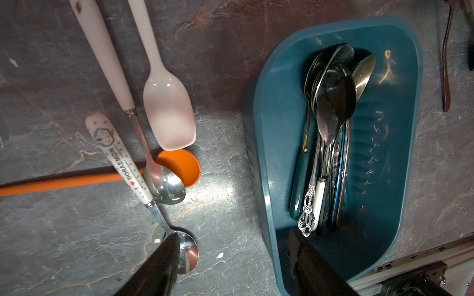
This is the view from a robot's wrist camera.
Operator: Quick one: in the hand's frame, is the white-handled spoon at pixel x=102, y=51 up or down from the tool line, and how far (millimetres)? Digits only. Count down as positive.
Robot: -92
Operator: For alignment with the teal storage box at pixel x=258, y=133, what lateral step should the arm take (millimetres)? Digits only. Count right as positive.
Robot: 16
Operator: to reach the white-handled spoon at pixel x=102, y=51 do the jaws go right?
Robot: no
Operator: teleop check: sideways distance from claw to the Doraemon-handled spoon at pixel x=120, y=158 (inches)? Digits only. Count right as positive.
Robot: -3.6
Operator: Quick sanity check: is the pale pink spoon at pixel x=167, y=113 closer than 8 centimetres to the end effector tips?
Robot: no
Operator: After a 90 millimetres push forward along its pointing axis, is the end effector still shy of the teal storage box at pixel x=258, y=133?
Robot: no
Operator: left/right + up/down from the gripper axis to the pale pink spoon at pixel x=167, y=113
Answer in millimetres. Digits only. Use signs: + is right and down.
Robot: -59, -47
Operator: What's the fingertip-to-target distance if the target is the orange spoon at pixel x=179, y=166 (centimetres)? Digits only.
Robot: 9.0
